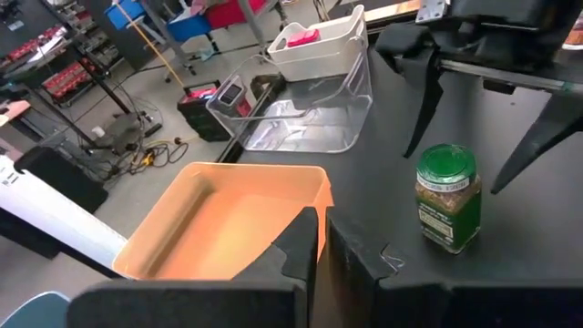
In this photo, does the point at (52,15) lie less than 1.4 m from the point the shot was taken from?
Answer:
No.
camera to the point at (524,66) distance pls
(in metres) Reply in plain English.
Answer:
Roughly 0.20 m.
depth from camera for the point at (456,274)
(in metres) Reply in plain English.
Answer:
Roughly 0.28 m from the viewpoint.
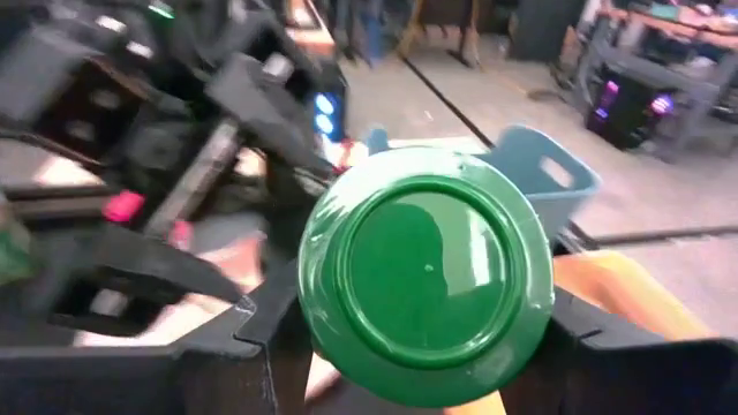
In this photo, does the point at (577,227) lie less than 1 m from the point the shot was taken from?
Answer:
No.
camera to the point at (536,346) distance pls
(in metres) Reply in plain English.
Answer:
Roughly 0.07 m.
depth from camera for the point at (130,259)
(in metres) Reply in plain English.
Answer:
Roughly 0.17 m from the viewpoint.
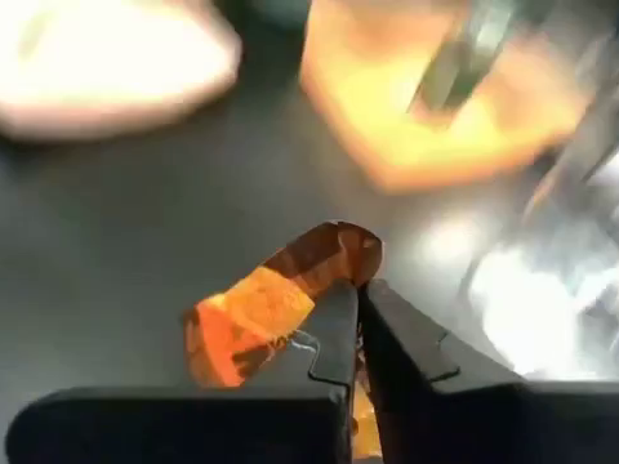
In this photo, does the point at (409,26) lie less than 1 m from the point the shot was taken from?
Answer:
Yes.
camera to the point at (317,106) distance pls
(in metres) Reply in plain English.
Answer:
Roughly 0.38 m.
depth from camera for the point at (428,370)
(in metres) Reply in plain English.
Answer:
Roughly 0.06 m from the viewpoint.
